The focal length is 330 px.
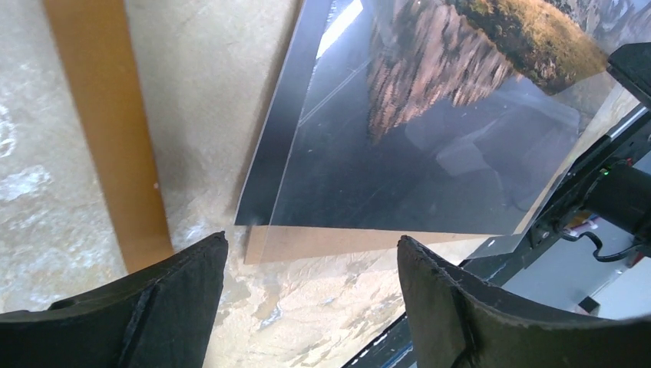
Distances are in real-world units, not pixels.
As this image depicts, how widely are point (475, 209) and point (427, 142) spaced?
10.9cm

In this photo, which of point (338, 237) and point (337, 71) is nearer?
point (337, 71)

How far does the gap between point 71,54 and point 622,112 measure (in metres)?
0.44

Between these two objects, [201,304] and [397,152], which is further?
[397,152]

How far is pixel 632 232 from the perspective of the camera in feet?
1.08

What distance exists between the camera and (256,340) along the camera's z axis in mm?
247

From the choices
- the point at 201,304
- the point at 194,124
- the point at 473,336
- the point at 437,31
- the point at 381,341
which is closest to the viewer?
the point at 473,336

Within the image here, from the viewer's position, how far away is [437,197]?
0.820ft

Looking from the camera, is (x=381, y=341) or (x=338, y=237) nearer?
(x=338, y=237)

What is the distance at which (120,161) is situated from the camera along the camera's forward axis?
4.78 inches

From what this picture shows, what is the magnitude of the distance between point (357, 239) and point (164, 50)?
164 millimetres

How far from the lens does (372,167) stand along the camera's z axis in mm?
202

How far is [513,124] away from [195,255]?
0.24m

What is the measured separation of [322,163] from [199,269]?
0.295 ft

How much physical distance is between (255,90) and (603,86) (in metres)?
0.30

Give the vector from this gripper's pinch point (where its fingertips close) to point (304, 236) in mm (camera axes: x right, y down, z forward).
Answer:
(-8, 7, 58)

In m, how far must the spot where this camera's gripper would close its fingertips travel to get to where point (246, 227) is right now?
0.06

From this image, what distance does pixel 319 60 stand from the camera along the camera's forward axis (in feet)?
0.49

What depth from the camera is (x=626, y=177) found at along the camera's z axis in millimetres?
341

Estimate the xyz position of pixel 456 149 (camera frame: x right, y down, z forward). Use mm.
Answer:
(88, -26, 230)

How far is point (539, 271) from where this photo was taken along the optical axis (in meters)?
0.47

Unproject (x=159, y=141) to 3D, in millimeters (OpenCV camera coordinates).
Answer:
(-74, -20, 142)

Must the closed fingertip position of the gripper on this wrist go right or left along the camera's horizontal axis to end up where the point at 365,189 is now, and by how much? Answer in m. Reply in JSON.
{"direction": "right", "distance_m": 0.030}

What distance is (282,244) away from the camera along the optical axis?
200 millimetres

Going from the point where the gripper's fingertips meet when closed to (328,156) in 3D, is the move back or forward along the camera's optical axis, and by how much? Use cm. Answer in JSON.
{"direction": "forward", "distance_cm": 3.3}

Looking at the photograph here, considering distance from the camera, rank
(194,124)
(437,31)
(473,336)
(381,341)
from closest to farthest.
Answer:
(473,336) → (194,124) → (437,31) → (381,341)

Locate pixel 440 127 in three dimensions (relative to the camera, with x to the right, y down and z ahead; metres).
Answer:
(0.070, -0.038, 0.211)
